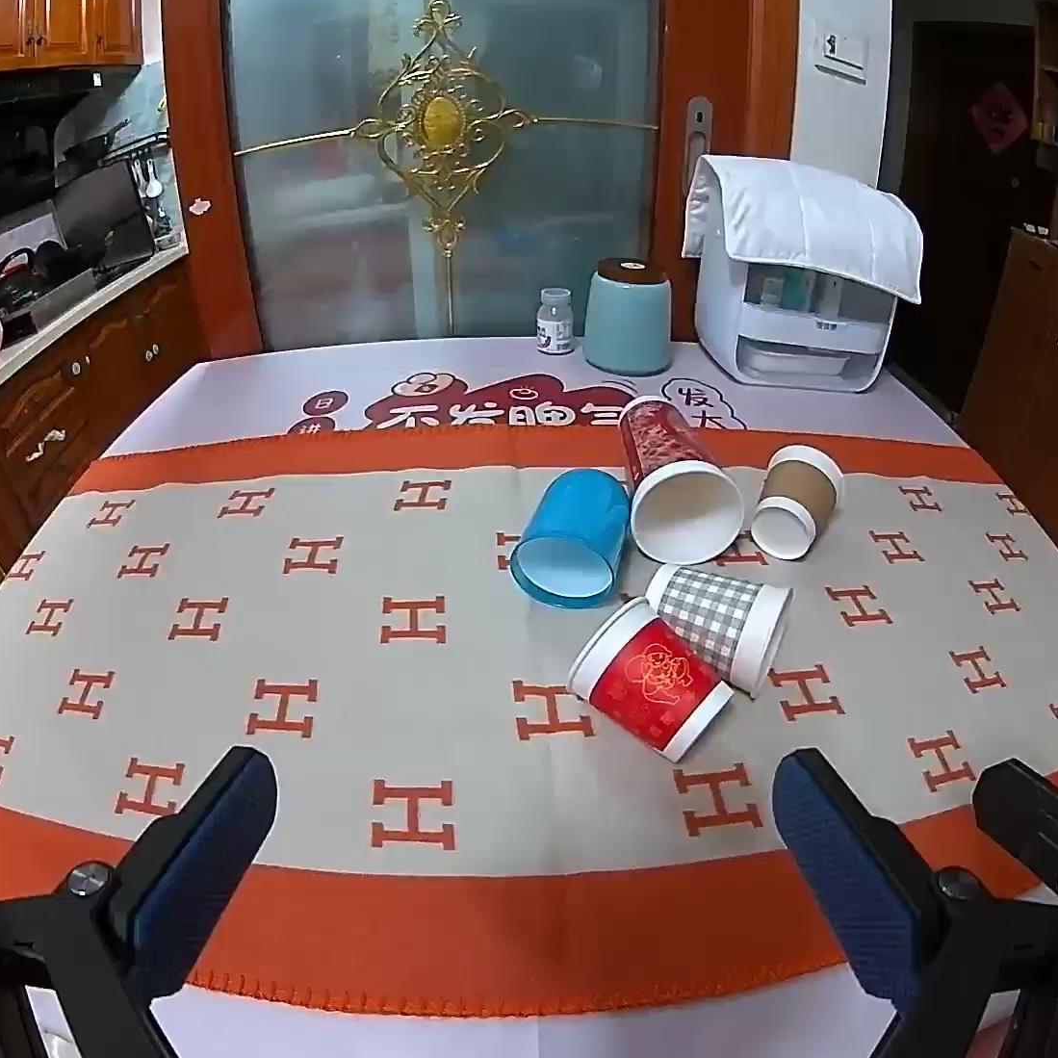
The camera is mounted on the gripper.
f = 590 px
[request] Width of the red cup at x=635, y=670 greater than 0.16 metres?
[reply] no
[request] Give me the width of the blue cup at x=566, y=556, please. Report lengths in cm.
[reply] 7.1 centimetres
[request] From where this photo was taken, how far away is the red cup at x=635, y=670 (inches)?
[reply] 12.8 inches
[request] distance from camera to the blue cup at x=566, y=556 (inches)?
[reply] 16.6 inches
